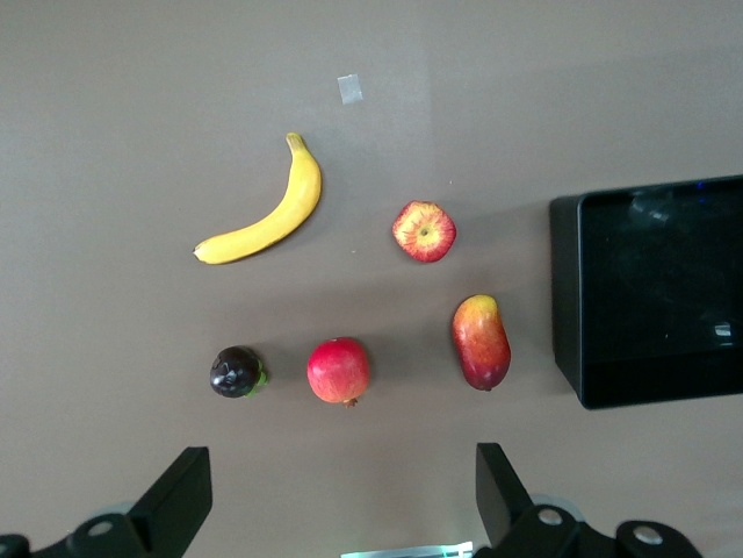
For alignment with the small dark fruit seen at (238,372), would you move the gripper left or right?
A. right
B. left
B. left
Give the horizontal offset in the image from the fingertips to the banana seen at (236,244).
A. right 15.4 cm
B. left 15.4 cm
B. left 15.4 cm
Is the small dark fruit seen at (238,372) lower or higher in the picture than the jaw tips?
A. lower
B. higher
B. higher
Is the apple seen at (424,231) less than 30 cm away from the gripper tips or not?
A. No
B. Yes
A. No
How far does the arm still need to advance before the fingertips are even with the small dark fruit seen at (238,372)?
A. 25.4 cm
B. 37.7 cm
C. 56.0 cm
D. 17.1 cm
B. 37.7 cm
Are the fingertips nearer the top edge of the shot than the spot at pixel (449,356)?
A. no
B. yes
A. no
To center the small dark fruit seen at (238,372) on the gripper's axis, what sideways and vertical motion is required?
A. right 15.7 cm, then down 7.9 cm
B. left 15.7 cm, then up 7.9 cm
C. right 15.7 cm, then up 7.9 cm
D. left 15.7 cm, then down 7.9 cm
D. left 15.7 cm, then down 7.9 cm
